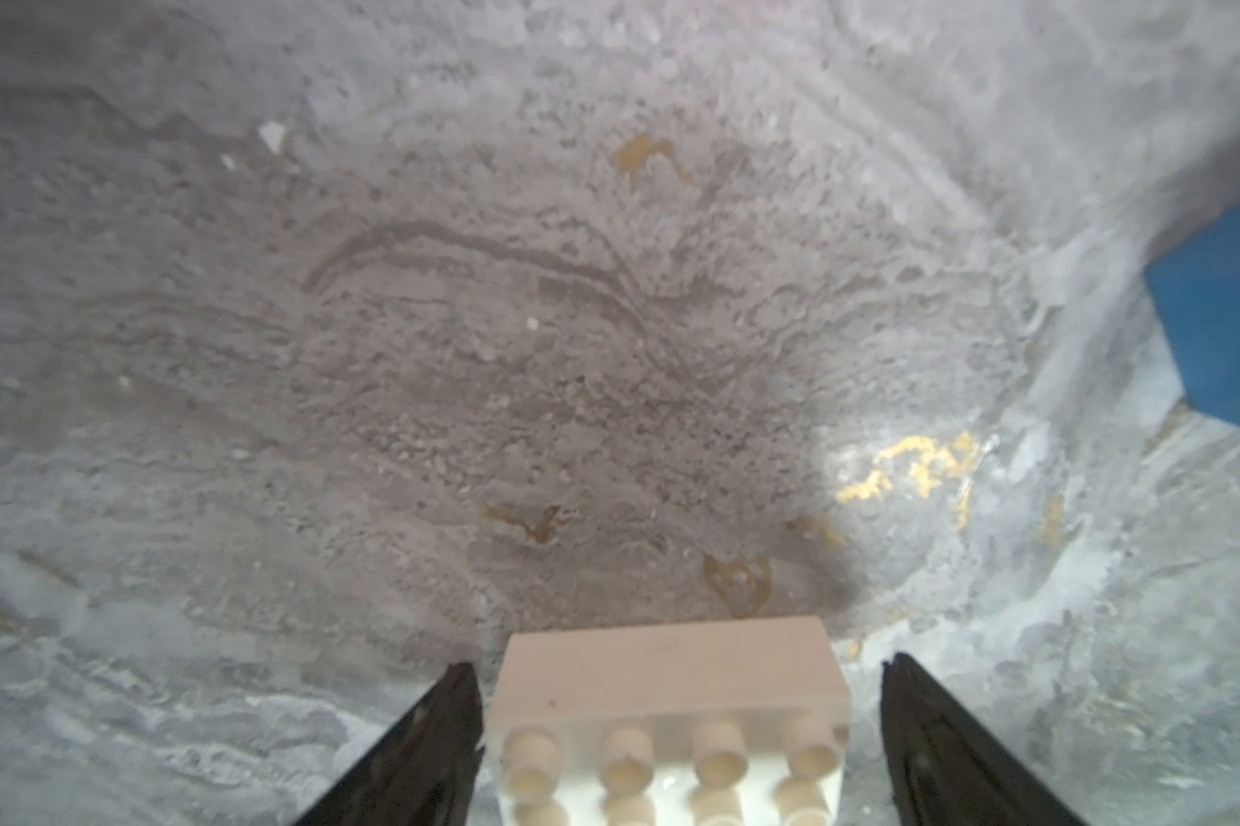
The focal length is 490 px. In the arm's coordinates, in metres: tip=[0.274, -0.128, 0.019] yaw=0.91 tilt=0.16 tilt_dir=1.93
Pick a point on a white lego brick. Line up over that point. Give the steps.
White lego brick: pixel (668, 709)
Going straight down, the gripper lands at: (682, 677)
Error right in the image ≈ -0.003 m
Error up in the image ≈ 0.009 m (as if seen from straight overhead; perspective puts the point's pixel below the landing spot)
Image right, in the arm's axes = (cos(yaw), sin(yaw)) = (cos(0.91), sin(0.91)) = (0.614, 0.790)
Image up, in the arm's axes = (-sin(yaw), cos(yaw)) = (-0.790, 0.614)
Move = error right × image right + error up × image up = -0.003 × (0.614, 0.790) + 0.009 × (-0.790, 0.614) = (-0.009, 0.003) m
Goal = tip + move = (0.274, -0.128) + (-0.009, 0.003) = (0.265, -0.125) m
Length of the move = √((-0.009)² + 0.003²) = 0.009 m
Lined up already (within 0.02 m)? 0.009 < 0.02, so yes
